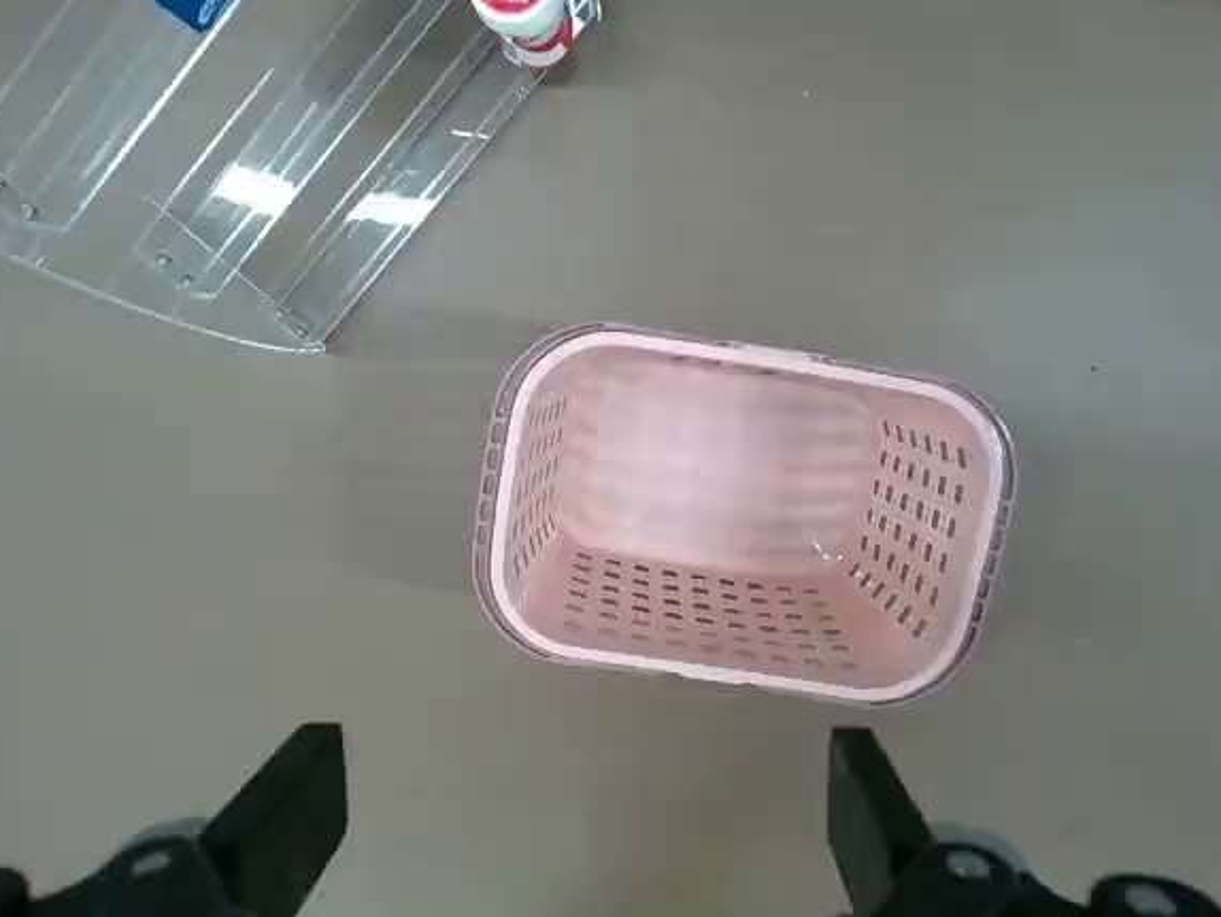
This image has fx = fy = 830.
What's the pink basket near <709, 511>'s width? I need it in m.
Just about 0.198 m.

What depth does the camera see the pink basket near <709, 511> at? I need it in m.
0.644 m or so.

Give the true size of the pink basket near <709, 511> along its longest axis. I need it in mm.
299 mm.

